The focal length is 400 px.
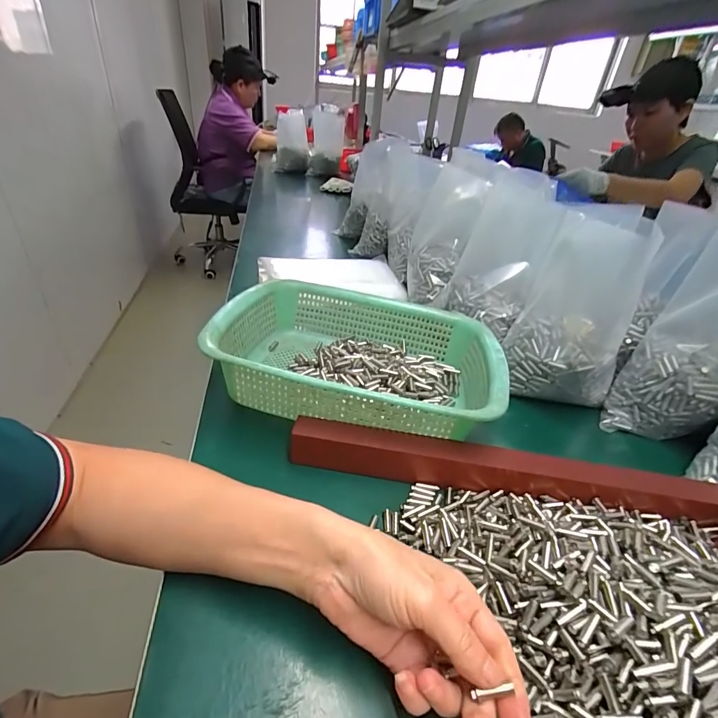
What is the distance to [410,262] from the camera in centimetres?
69.0

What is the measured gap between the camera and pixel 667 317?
0.46 meters

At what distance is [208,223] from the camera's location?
2565 millimetres

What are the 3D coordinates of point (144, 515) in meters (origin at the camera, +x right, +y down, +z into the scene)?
(-0.139, 0.102, 0.259)

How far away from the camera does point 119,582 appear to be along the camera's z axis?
46.5 cm

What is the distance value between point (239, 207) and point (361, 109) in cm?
108.1

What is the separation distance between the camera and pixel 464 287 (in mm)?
571

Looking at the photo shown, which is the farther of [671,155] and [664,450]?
[671,155]

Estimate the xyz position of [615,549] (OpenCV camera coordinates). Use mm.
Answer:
(183, 136, 284)

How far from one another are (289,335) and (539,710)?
43.9cm

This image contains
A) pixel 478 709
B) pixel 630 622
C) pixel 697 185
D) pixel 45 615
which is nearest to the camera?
pixel 478 709

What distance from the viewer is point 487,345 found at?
1.493 ft

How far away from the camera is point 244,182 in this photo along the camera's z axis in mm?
2327

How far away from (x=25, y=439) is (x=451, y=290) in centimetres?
48.0

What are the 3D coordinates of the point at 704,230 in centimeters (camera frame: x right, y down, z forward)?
(37.5, -14.0, 43.3)

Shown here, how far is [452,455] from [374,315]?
0.782ft

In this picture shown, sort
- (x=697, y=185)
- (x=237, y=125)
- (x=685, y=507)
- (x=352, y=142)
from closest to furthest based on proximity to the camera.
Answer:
1. (x=685, y=507)
2. (x=697, y=185)
3. (x=352, y=142)
4. (x=237, y=125)

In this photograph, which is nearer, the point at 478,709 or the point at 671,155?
the point at 478,709

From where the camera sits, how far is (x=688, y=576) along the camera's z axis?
0.27 m

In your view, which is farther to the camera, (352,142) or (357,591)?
(352,142)

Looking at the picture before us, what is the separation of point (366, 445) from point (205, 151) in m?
2.46

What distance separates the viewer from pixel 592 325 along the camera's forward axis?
0.49 meters

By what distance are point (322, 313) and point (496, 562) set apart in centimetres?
36.4
